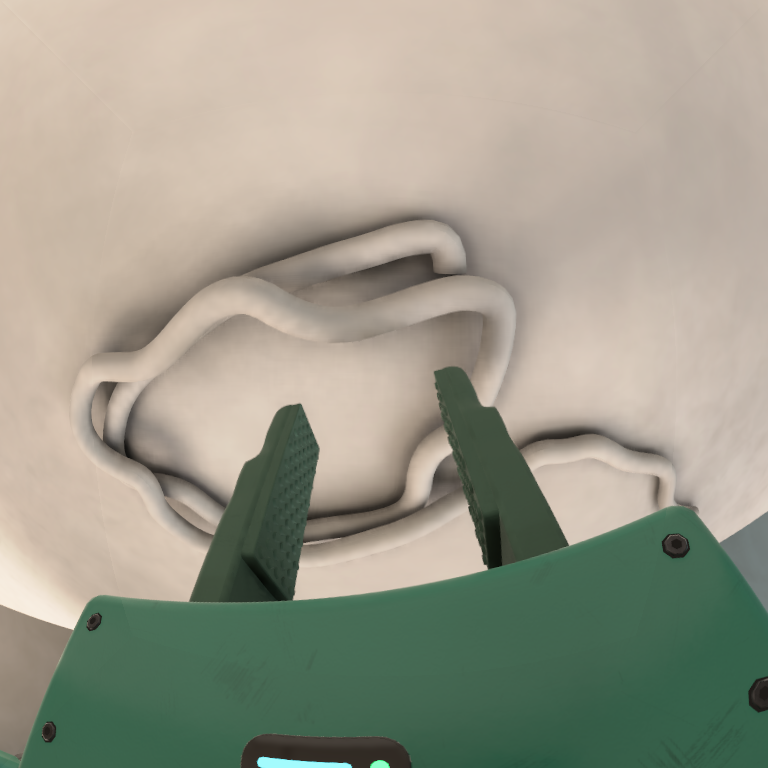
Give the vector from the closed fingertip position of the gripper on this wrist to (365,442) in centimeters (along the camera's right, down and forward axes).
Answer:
(-0.5, 2.4, 4.6)

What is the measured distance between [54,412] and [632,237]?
35.7cm

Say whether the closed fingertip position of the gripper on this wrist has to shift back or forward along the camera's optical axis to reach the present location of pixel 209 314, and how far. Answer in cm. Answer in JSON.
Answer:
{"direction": "back", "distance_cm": 2.4}

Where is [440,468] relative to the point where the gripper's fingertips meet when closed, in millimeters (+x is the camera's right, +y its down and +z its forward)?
(36, 41, 56)

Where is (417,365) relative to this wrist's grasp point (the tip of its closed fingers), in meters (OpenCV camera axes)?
(0.020, -0.015, 0.028)

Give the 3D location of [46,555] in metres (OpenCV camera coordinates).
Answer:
(-0.374, 0.190, 0.260)

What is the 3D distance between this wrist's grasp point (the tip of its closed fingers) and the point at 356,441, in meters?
0.052

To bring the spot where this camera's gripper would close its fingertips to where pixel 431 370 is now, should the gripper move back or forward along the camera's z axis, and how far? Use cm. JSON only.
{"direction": "forward", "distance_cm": 2.9}

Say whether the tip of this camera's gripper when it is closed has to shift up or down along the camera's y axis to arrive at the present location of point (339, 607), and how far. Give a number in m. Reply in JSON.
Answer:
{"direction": "down", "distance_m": 0.024}

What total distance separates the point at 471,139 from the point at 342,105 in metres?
0.055

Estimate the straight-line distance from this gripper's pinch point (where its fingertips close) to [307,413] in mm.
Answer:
51

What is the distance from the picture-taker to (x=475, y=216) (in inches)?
5.65

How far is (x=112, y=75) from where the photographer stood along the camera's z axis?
0.327 ft

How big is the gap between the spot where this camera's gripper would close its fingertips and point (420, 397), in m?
0.041

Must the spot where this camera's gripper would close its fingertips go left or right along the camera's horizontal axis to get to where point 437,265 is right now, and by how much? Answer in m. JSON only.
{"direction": "right", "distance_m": 0.026}

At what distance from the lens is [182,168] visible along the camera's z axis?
128mm

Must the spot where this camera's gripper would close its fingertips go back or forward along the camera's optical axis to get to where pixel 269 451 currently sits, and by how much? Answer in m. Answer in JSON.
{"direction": "back", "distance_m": 0.039}

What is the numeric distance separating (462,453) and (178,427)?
0.546ft

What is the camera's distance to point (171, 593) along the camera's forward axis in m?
0.267

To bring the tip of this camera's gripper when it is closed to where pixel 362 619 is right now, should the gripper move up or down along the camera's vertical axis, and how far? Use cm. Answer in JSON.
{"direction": "down", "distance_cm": 2.4}
